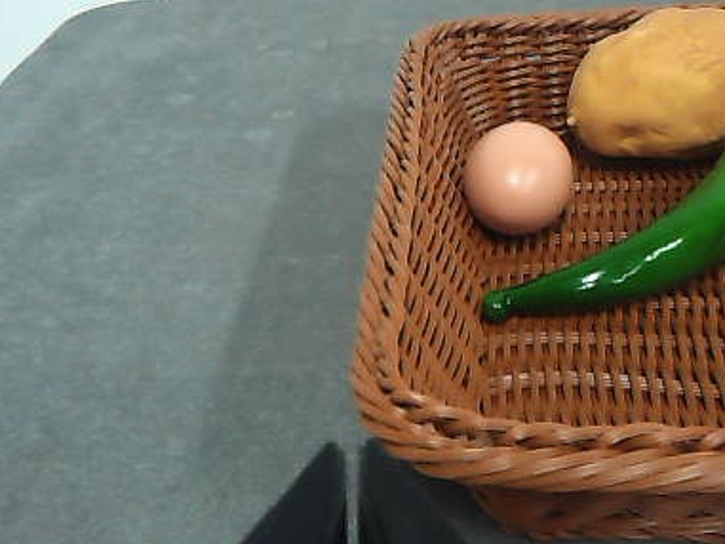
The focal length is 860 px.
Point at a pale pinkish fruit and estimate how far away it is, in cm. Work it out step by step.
Position in the image: (520, 175)
Edges: (463, 178), (573, 178)
Size in pixels = 573 - 463 = 110 px
Physical size: about 4.4 cm
Depth = focal length * physical size / size in pixels = 860 * 4.4 / 110 = 34.4 cm
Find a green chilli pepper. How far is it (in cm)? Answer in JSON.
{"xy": [672, 236], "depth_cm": 30.5}
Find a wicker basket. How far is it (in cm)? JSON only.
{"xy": [644, 459], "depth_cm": 19.0}
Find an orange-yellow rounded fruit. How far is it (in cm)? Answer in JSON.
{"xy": [676, 82], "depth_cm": 35.2}
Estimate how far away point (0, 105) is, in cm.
55.7
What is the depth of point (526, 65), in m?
0.43
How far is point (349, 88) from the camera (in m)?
0.53
